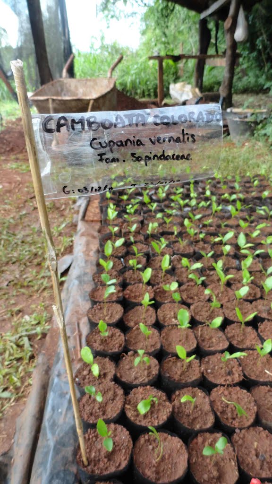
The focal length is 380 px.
open gripper how much for the bamboo stake at pixel (48, 237)? Tell me briefly. Approximately 0.3 inches.
Next: overall length of the bamboo stake at pixel (48, 237). Tell me briefly. close to 18.4 inches
What's the camera's distance to the bamboo stake at pixel (48, 237)? Tell me briefly. Estimated at 17.7 inches.
